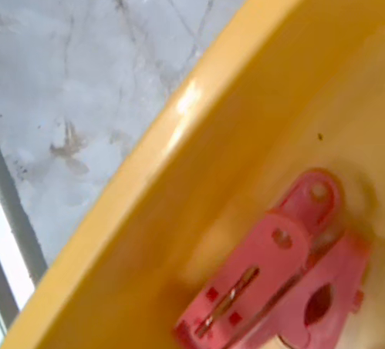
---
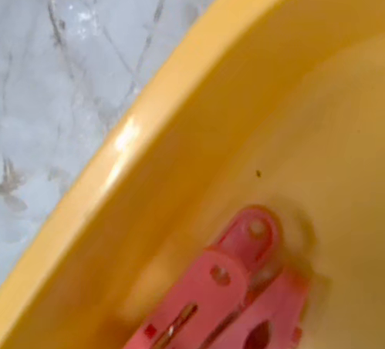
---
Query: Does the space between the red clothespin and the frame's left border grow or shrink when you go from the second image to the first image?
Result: Grow
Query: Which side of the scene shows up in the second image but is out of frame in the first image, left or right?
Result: Right
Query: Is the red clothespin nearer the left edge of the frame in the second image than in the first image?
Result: Yes
